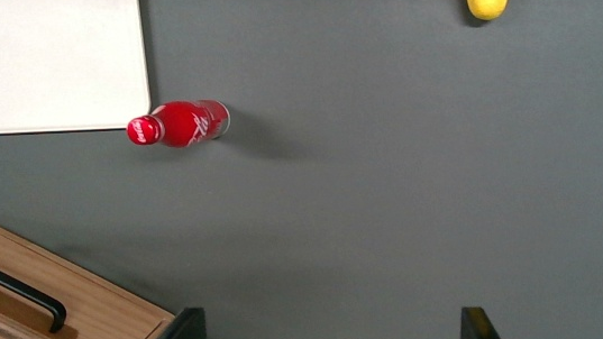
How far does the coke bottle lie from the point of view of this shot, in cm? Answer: 43.5 cm.
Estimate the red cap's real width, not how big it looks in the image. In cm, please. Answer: I'd say 3.2 cm.
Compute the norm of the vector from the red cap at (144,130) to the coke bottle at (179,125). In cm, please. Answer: I'd say 3.7 cm.
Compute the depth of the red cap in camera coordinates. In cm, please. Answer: It's 40.6 cm away.
